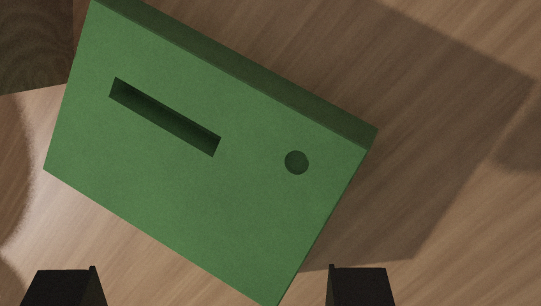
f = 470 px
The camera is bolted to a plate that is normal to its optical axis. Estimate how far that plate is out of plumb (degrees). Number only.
67
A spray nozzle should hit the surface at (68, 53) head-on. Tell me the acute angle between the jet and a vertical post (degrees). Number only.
90
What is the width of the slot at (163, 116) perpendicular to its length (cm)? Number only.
0.7
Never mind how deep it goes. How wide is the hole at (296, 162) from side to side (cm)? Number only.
0.7
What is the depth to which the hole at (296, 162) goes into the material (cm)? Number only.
0.3
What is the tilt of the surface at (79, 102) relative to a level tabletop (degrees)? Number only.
0
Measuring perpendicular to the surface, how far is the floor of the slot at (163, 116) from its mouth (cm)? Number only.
1.3
